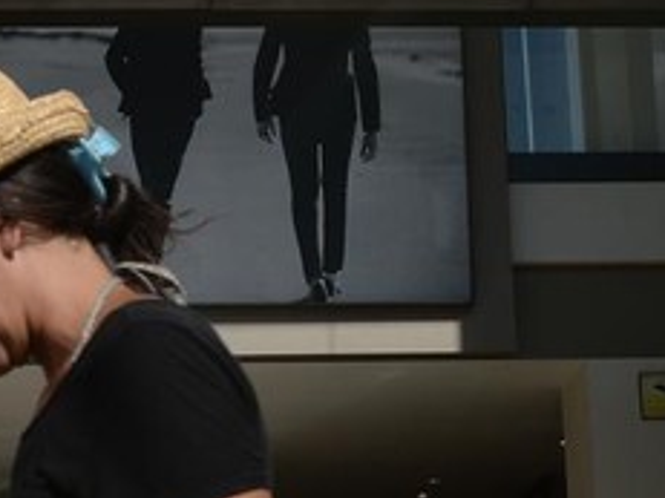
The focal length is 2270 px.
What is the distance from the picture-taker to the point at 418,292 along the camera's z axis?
10668 millimetres

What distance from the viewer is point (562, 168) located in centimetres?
1086

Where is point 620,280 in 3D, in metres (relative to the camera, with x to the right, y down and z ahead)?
(1.38, 0.15, 10.94)

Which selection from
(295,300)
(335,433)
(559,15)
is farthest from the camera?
(335,433)

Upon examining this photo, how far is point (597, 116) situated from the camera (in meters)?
10.9

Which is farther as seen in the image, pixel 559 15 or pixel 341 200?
pixel 341 200

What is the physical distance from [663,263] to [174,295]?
9.17 metres

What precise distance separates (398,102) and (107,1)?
508 cm

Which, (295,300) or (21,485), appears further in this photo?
(295,300)

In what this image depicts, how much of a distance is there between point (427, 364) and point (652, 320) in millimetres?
1112

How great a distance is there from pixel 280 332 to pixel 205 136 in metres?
1.02

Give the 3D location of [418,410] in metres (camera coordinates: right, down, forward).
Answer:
(0.48, 0.89, 12.60)

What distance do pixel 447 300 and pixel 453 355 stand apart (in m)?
0.27

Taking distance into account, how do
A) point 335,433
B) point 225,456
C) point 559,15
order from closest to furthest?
point 225,456
point 559,15
point 335,433

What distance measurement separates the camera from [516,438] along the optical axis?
13.6 meters

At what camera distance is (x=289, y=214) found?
35.2 feet

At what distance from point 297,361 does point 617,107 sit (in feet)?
6.39

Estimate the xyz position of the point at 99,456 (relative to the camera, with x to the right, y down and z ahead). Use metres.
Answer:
(-0.17, 0.16, 1.70)

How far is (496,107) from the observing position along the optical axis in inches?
428

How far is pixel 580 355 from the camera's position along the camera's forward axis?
35.8 feet

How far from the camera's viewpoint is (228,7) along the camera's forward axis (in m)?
5.93

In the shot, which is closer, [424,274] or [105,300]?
[105,300]

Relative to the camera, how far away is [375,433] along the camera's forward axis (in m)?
13.4
